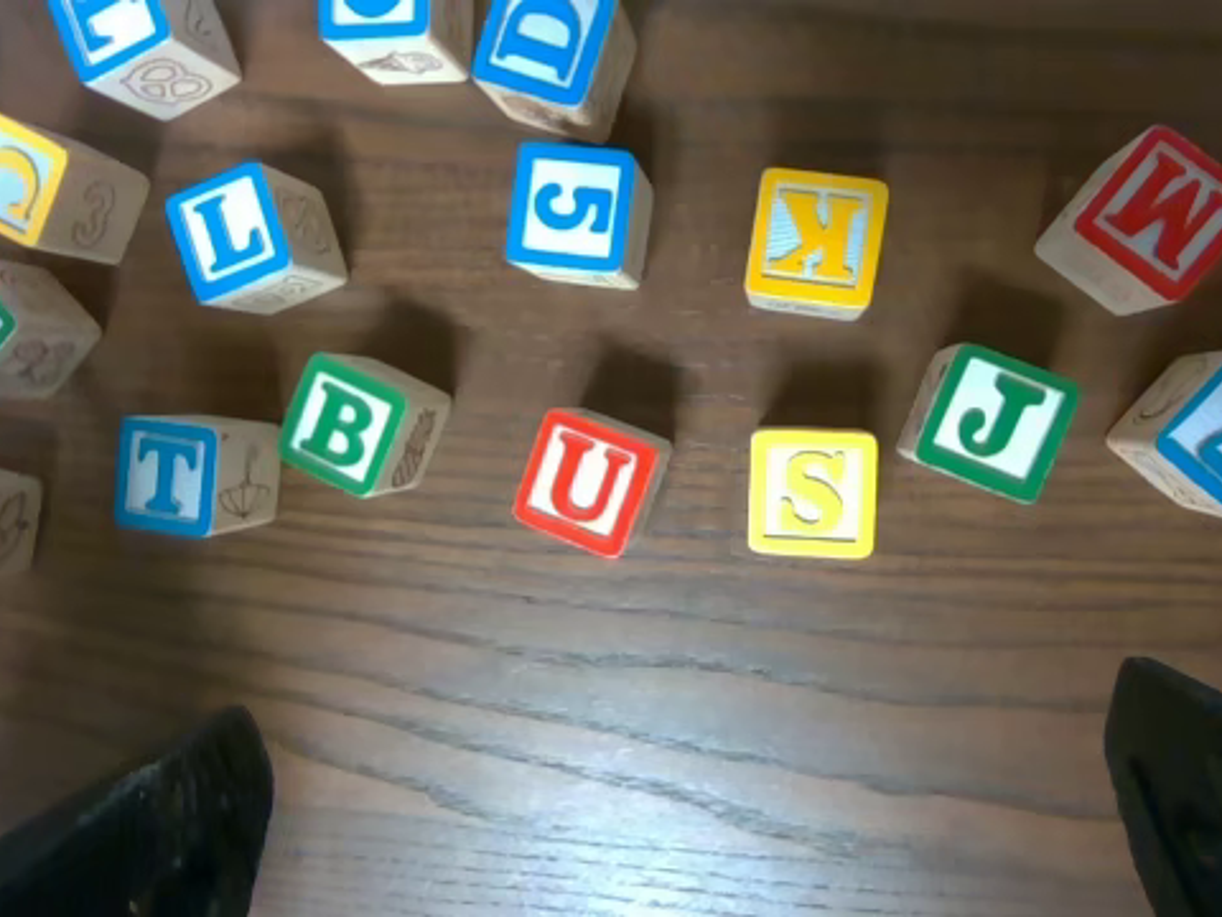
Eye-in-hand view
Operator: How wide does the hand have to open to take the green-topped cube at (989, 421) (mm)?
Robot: 34
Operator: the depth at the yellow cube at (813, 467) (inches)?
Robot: 7.8
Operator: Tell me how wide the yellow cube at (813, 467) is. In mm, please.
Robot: 29
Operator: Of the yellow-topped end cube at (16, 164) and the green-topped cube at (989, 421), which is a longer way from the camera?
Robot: yellow-topped end cube
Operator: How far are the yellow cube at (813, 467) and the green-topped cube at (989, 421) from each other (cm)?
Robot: 4.2
